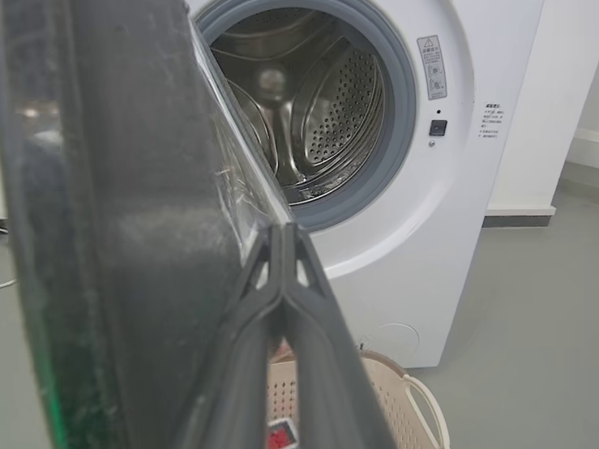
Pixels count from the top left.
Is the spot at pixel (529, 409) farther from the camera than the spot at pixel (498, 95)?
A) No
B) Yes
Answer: B
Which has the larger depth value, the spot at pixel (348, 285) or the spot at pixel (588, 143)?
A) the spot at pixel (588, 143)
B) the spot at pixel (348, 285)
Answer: A
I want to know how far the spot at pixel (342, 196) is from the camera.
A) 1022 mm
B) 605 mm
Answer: B
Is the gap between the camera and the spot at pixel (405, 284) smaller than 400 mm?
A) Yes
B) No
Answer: B
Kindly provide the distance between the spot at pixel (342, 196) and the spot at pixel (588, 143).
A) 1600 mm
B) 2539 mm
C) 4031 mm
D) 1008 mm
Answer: A
